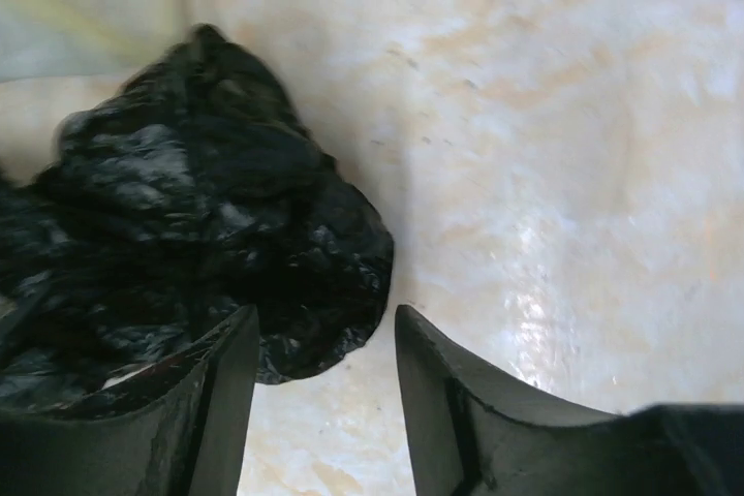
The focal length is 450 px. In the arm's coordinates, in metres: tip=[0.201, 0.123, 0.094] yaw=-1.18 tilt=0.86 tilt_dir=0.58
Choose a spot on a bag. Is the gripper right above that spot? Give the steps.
Bag: at (179, 207)
Going straight down, the gripper lands at: (349, 296)
Gap right in the picture ≈ -0.070 m
Gap up in the picture ≈ 0.038 m
Picture right, in the arm's axes = (cos(yaw), sin(yaw)) = (cos(-1.18), sin(-1.18)) = (0.381, -0.925)
Picture up, in the arm's axes = (-sin(yaw), cos(yaw)) = (0.925, 0.381)
Move = gap right × picture right + gap up × picture up = -0.070 × (0.381, -0.925) + 0.038 × (0.925, 0.381) = (0.008, 0.079) m
Goal = tip + move = (0.201, 0.123) + (0.008, 0.079) = (0.209, 0.202) m
Length of the move = √(0.008² + 0.079²) = 0.079 m
Lined up (within 0.02 m)? 0.079 ≥ 0.02, so no
